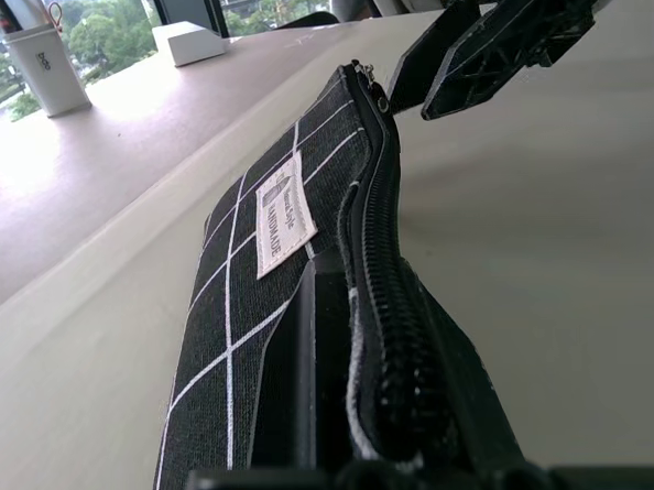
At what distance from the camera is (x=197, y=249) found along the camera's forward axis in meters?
0.25

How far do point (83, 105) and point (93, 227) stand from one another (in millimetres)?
366

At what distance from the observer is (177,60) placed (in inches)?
25.85

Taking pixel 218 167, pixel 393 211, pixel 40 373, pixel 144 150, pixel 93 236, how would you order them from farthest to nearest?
pixel 144 150
pixel 218 167
pixel 93 236
pixel 40 373
pixel 393 211

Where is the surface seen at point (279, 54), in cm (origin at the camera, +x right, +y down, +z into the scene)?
(-6.9, -27.3, 61.6)

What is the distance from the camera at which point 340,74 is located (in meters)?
0.20

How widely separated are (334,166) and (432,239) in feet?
0.28

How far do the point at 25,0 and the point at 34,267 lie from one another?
1.401 feet

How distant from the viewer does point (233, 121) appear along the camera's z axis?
41.7cm

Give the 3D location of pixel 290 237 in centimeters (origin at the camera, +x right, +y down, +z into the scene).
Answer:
(-1.2, -0.3, 14.5)

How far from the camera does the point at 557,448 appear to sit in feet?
0.42

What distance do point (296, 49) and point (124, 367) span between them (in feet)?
1.80

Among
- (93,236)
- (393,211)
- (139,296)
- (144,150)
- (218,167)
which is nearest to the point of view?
(393,211)

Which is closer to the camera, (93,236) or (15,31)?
(93,236)

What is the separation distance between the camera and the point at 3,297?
0.819 feet

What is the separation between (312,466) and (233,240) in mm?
132

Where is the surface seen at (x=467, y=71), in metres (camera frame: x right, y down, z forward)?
(0.062, -0.077, 0.191)

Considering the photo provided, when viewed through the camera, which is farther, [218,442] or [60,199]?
[60,199]

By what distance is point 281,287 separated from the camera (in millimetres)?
132

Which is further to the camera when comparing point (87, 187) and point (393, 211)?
point (87, 187)

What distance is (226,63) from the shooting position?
25.17 inches

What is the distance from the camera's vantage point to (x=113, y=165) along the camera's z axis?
1.278 ft

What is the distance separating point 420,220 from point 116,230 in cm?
20.0
